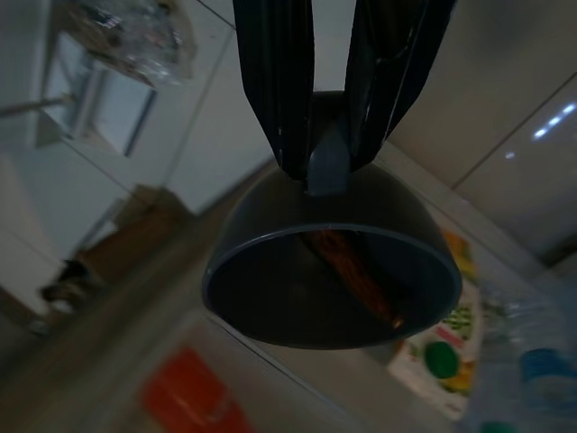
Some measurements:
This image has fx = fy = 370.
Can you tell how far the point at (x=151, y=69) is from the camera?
74.3 cm
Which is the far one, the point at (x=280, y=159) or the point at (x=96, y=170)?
the point at (x=96, y=170)
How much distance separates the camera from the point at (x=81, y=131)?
81.8 cm
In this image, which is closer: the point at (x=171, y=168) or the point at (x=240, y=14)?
the point at (x=240, y=14)
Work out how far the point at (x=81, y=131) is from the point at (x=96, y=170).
10.2 cm
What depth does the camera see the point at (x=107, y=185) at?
89.7 cm
